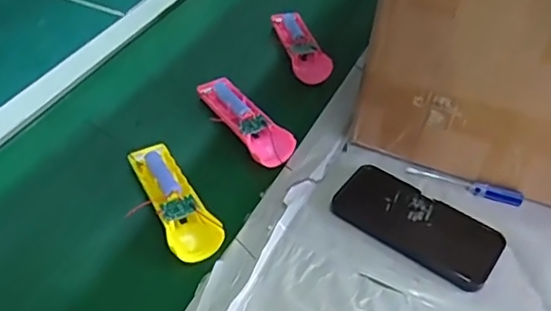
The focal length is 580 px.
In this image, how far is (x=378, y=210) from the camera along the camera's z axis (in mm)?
594

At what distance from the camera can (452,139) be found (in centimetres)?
59.6

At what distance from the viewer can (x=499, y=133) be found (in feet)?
1.827

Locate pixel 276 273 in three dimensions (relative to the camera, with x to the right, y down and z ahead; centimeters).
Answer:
(0.1, 11.0, 54.3)

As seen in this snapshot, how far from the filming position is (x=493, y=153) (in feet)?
1.908

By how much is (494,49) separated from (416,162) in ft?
0.603

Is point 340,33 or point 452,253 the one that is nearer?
point 452,253

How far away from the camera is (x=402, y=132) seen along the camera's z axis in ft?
2.046

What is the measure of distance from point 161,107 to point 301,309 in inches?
12.14

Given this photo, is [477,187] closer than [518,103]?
No

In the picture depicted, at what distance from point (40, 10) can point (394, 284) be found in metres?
0.618

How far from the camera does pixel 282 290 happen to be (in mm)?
531

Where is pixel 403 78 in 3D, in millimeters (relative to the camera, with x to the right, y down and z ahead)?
(126, -76, 571)

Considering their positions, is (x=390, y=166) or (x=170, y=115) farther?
(x=170, y=115)

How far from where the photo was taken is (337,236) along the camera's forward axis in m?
0.569

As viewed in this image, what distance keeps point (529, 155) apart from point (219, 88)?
34.5 cm

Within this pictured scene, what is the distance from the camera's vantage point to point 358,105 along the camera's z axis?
632mm

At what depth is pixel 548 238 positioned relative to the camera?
580mm

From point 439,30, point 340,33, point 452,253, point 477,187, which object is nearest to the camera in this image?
point 439,30

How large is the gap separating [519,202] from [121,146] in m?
0.431

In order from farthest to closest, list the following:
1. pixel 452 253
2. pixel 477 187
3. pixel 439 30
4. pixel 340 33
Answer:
pixel 340 33
pixel 477 187
pixel 452 253
pixel 439 30

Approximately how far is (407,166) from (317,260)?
15.9 cm

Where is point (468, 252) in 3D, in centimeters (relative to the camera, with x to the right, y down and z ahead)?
(18.5, 9.3, 55.6)
